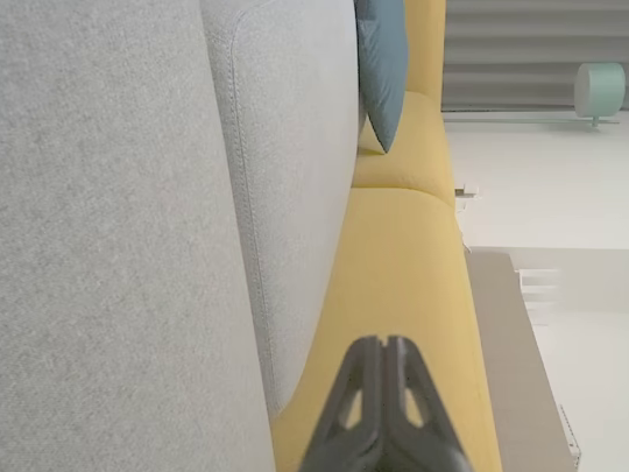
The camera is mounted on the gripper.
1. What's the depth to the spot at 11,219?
About 19.2 cm.
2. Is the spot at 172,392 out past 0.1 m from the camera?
Yes.
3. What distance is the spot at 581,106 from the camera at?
About 323.5 cm.
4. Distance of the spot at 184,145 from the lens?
About 33.7 cm.
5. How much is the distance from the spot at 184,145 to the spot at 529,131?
About 328.7 cm.
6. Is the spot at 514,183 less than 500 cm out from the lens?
Yes.
